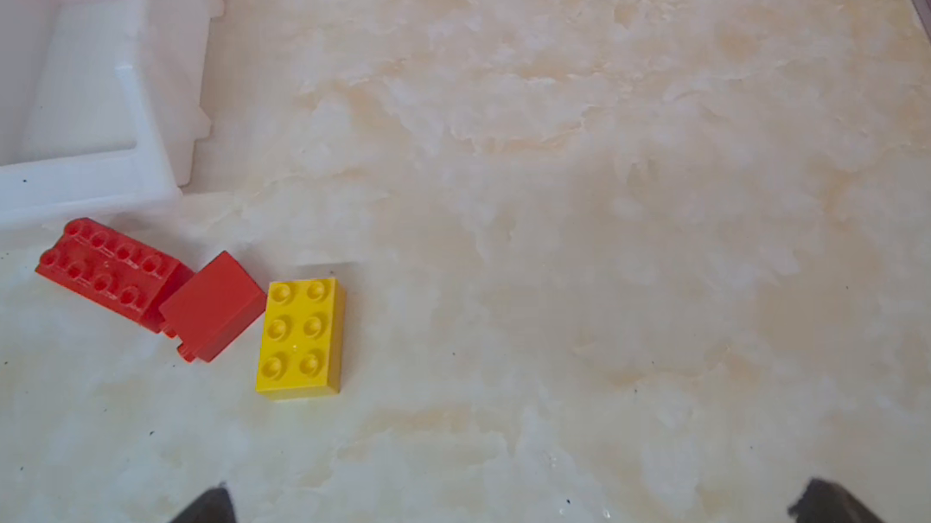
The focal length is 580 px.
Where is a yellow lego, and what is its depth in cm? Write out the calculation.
Pixel: (300, 352)
Edges: (263, 336), (340, 341)
Span in the image = sqrt((340 - 263)^2 + (341 - 336)^2) = 77 px
Physical span: about 3.5 cm
Depth = focal length * physical span / span in the image = 580 * 3.5 / 77 = 26.4 cm
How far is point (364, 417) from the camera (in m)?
0.271
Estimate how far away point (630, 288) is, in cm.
30.0
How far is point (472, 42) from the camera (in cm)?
37.7
